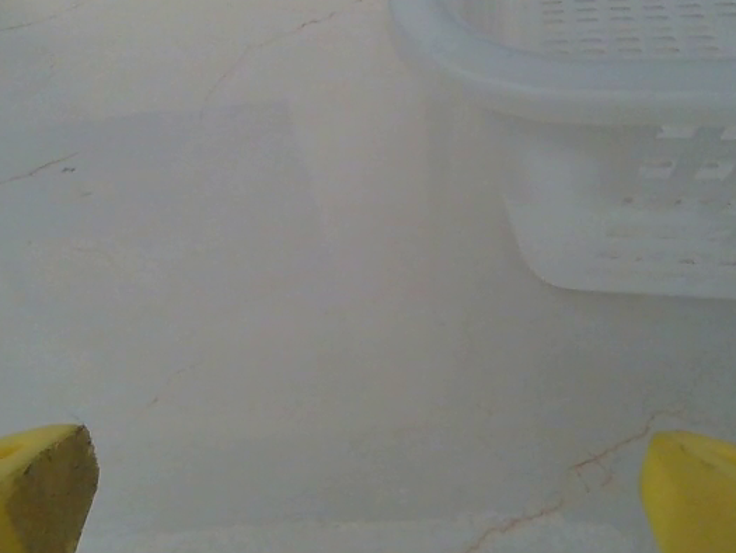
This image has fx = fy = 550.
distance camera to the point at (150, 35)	0.324m.
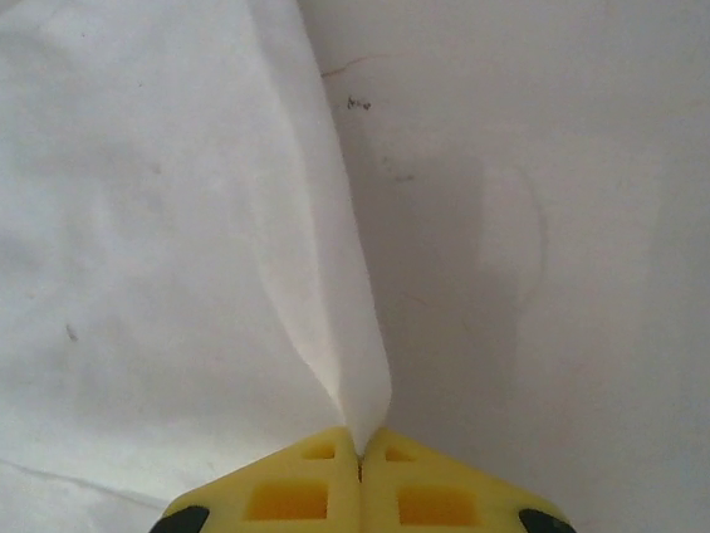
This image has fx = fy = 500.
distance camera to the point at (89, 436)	0.155m.
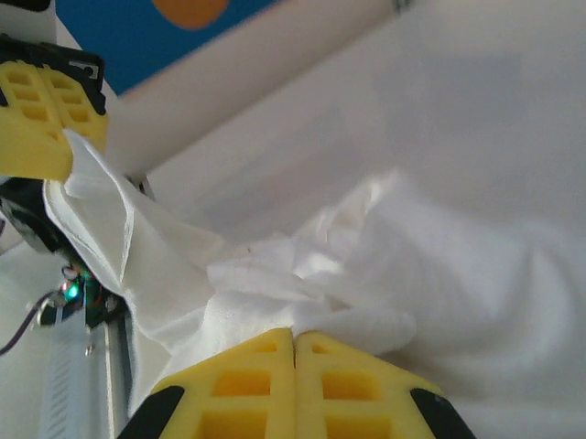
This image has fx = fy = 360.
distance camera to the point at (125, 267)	0.171m.
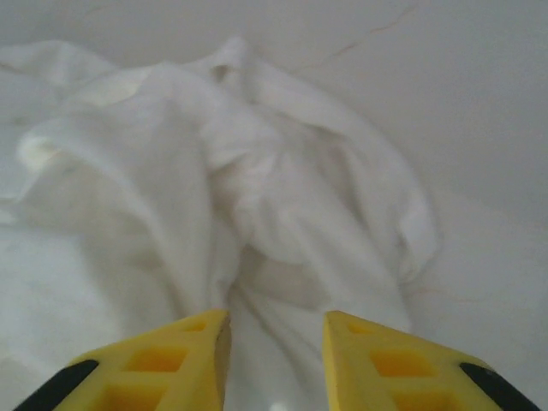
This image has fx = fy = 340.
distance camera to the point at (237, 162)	0.175m.
